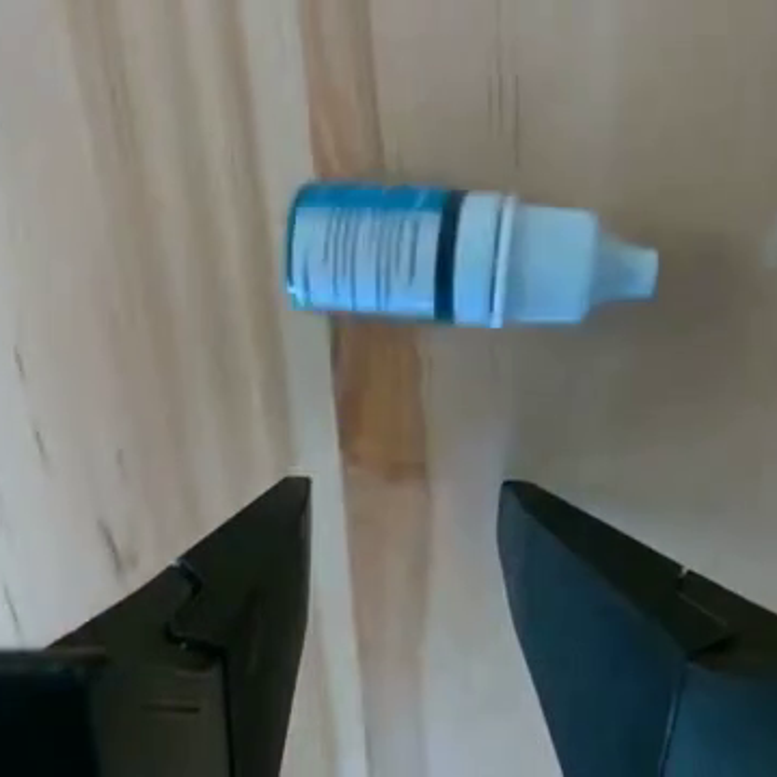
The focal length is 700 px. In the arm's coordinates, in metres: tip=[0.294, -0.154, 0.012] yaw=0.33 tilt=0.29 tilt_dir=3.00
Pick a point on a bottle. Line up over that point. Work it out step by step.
Bottle: at (441, 255)
Spot straight below the gripper: (424, 500)
Error right in the picture: about 0.004 m
Error up in the picture: about 0.041 m
Picture right, in the arm's axes = (cos(yaw), sin(yaw)) = (cos(0.33), sin(0.33)) = (0.946, 0.324)
Picture up, in the arm's axes = (-sin(yaw), cos(yaw)) = (-0.324, 0.946)
Move = error right * picture right + error up * picture up = 0.004 * (0.946, 0.324) + 0.041 * (-0.324, 0.946) = (-0.010, 0.040) m
Goal = tip + move = (0.294, -0.154) + (-0.010, 0.040) = (0.284, -0.114) m
Length of the move = sqrt((-0.010)^2 + 0.040^2) = 0.041 m
Lined up before the move (within 0.02 m)? 0.041 >= 0.02, so no
